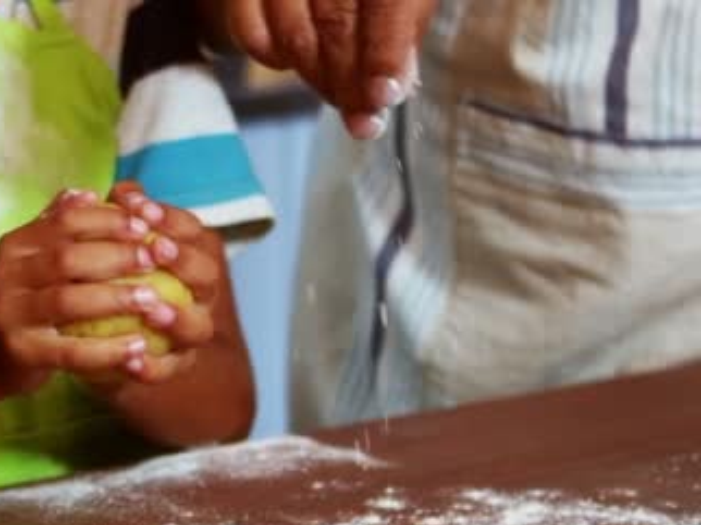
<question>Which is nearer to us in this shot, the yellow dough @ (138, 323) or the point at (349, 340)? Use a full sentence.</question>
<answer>In the depth comparison of the yellow dough @ (138, 323) and the point at (349, 340), the closer one is the yellow dough @ (138, 323).</answer>
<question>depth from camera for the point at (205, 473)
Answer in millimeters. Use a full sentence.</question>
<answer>Looking through the camera, the point at (205, 473) is about 1245mm away.</answer>
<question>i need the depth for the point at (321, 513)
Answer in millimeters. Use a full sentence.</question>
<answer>The camera is separated from the point at (321, 513) by 1193mm.</answer>
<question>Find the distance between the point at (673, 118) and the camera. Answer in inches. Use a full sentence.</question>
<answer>The depth of the point at (673, 118) is 56.6in.</answer>
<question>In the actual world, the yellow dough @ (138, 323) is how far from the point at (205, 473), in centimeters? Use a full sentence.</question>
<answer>From the yellow dough @ (138, 323) to the point at (205, 473) it is 7.6cm.</answer>
